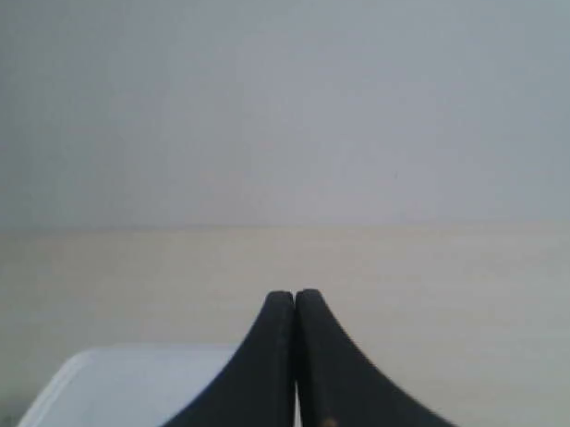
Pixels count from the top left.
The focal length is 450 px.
**Where in the image do you see a wall, and how far from the camera (in centimetres)?**
(288, 104), 66.9 centimeters

